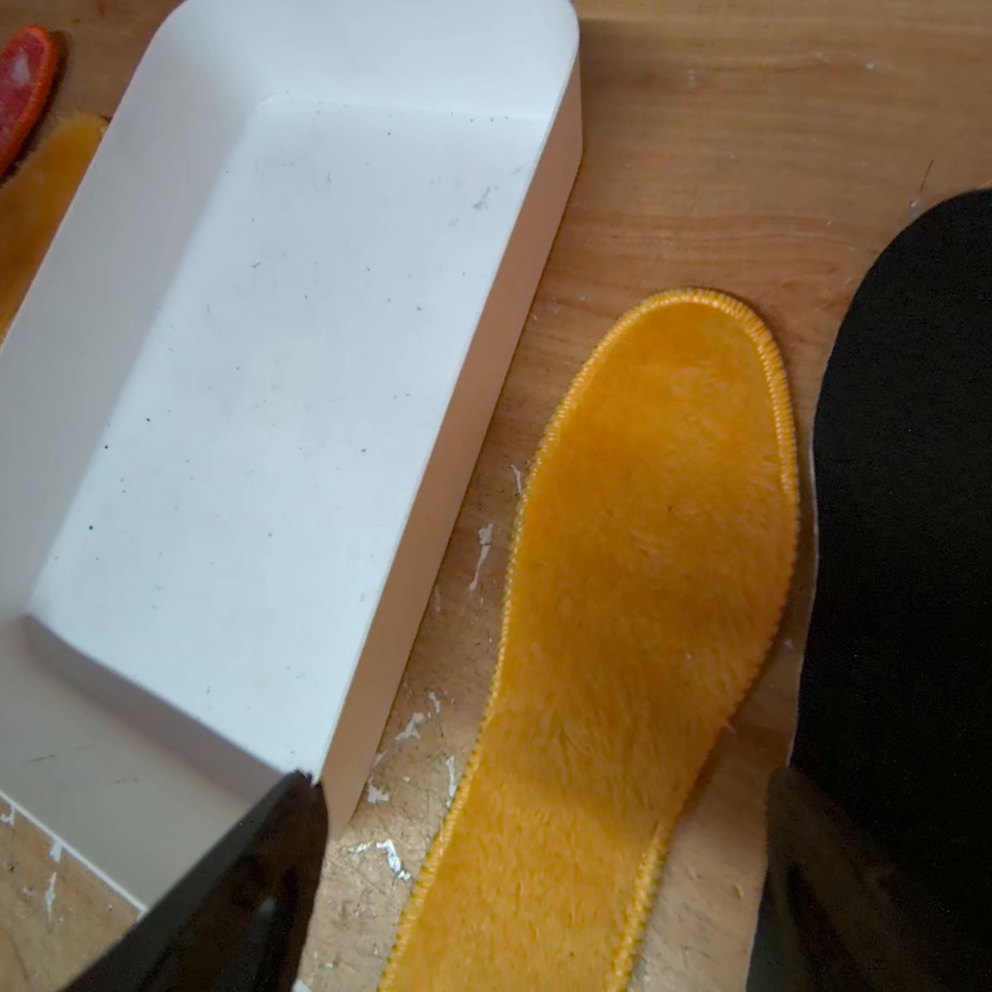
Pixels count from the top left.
### To centre the shallow white plastic storage box at pixel (152,608), which direction would be counterproductive to pan, left or right?
Right

### Which half of the picture would contain the yellow insole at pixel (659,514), right or left, after a flip that keeps the left and right edges where they are?
Right

### Of right or left, which half of the picture lacks the yellow insole?
Left

